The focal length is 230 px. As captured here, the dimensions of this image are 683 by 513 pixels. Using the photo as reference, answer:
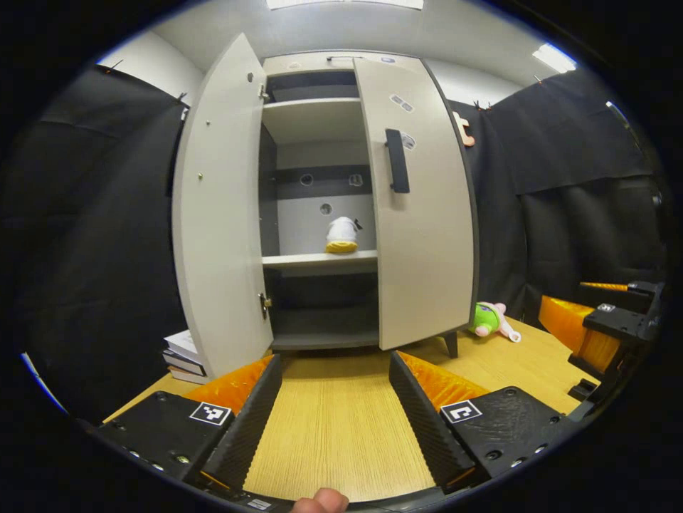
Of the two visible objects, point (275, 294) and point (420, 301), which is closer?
point (420, 301)

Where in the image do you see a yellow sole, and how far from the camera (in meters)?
(341, 249), 0.436 meters

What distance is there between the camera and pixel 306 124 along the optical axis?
554mm

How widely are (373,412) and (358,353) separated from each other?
0.790 ft

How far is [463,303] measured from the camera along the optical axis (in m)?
0.450

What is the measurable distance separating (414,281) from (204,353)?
36.0 centimetres

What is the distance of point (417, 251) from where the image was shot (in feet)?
1.308

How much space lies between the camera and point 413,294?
0.404 meters

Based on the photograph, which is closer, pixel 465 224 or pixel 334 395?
pixel 334 395

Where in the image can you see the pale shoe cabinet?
(329, 85)

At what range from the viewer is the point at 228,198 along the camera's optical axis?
0.982ft

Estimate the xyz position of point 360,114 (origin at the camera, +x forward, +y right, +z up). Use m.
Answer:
(0.507, 0.051, 0.441)

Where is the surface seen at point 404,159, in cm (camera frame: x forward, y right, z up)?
(36.0, 11.2, 19.7)

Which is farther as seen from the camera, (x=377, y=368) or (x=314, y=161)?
(x=314, y=161)

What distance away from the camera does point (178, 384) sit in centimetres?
35.1

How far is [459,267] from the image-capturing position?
435 mm

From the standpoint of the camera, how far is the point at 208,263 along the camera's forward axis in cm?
24.1

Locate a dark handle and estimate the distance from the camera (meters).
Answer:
[397,161], 0.357 meters

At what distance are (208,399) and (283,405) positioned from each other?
0.378 meters

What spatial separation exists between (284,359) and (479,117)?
5.350 ft
